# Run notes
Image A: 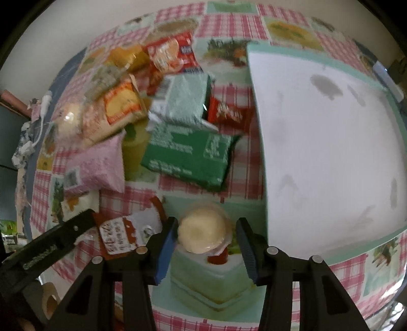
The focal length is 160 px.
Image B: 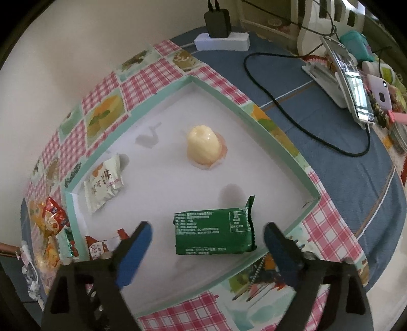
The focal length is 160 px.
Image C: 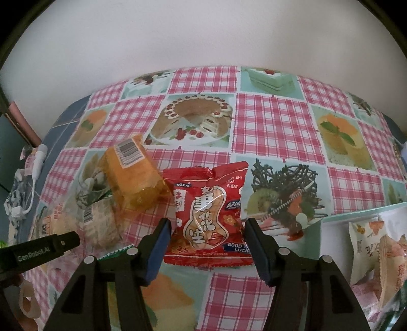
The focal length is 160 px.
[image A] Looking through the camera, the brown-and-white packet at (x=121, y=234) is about 11.4 cm away.
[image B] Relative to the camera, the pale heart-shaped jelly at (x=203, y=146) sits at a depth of 15.0 cm.
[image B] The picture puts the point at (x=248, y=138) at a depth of 17.4 cm.
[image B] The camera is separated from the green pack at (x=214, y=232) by 13.0 cm.
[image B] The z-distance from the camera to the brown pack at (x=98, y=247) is 15.2 cm.
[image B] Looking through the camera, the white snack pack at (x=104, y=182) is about 18.2 cm away.
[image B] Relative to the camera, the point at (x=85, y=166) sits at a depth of 19.6 cm.
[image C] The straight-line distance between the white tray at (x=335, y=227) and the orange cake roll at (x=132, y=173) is 20.1 cm.
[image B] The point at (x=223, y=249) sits 12.5 cm from the camera.
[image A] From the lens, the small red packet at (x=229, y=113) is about 12.9 cm away.
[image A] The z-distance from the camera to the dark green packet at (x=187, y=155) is 11.8 cm.
